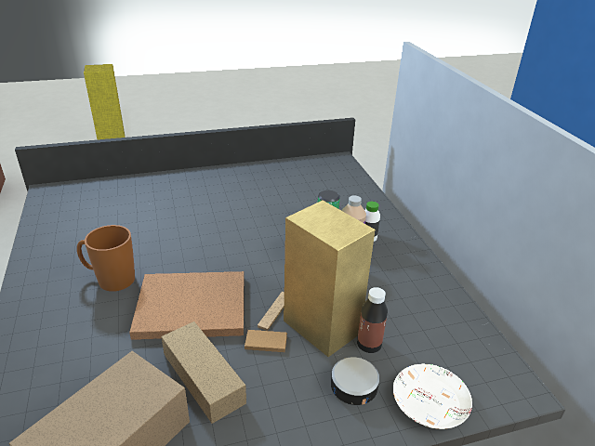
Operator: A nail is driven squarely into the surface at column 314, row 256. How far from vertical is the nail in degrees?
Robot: 90
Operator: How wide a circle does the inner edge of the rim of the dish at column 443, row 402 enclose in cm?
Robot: 13.3
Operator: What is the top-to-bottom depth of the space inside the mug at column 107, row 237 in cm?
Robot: 11.2
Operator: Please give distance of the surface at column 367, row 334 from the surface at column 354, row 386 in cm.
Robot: 11.6
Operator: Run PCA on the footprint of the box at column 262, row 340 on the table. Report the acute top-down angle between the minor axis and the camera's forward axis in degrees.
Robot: 4
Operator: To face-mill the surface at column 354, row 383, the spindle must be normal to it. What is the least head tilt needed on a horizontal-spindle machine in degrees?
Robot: 90
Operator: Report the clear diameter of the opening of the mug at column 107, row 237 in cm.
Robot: 8.7
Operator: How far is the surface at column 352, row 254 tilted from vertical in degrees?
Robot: 0
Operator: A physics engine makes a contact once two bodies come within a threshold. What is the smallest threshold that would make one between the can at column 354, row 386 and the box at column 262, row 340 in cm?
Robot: 10.6
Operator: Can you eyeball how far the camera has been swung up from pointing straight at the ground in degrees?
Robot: 56
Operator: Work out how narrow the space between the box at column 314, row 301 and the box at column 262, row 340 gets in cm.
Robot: 2.2
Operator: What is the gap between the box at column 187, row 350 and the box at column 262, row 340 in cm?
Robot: 6.4
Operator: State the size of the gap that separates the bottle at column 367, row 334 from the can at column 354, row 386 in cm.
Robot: 4.6
